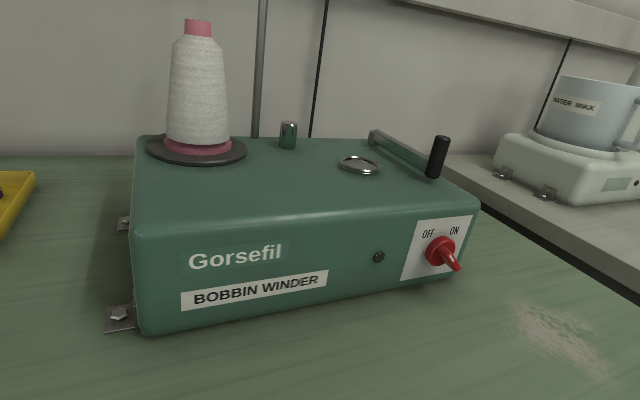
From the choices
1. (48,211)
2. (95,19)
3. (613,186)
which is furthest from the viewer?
(613,186)

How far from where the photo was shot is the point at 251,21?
0.562 metres

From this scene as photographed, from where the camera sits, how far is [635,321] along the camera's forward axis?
371 mm

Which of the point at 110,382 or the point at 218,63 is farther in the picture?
the point at 218,63

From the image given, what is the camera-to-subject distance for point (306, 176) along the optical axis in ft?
1.111

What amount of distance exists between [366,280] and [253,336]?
115 millimetres

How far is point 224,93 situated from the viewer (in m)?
0.334

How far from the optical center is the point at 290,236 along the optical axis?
0.887 ft

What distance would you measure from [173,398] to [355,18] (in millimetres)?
627

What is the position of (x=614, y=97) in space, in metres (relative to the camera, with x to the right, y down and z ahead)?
(0.522, -0.182, 0.617)

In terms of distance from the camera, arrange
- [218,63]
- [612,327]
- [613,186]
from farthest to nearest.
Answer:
[613,186]
[612,327]
[218,63]

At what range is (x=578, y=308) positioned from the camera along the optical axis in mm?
377

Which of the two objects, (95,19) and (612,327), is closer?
(612,327)

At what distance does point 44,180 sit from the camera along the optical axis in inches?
18.14

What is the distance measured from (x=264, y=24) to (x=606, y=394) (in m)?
0.457

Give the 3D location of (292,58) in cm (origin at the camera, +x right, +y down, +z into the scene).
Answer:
(-4.9, -25.0, 61.4)

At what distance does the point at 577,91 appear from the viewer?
64.7 centimetres

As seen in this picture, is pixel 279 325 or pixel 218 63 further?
pixel 218 63

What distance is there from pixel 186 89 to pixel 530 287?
422mm

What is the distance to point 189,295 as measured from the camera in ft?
0.842

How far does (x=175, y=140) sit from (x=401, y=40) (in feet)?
1.732

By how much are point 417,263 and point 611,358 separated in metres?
0.189

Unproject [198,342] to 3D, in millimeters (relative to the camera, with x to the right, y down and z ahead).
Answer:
(-94, 110, 269)
